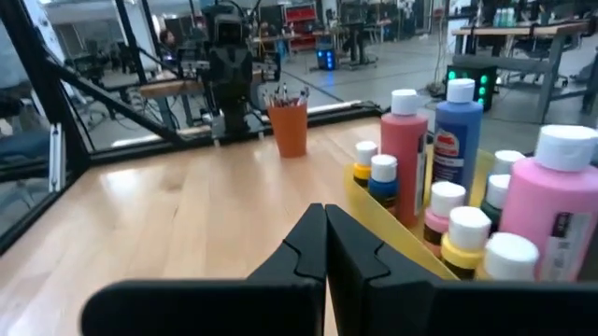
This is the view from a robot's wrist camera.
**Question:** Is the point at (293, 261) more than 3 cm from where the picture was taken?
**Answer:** Yep.

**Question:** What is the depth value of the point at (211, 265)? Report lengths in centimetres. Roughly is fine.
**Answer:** 35 cm.

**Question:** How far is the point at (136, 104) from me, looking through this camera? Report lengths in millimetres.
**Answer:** 1918 mm.

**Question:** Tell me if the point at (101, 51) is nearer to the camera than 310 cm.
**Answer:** Yep.

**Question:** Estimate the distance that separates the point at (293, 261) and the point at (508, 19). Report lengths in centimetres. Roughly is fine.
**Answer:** 402 cm.

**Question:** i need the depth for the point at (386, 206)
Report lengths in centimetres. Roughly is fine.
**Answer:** 34 cm.

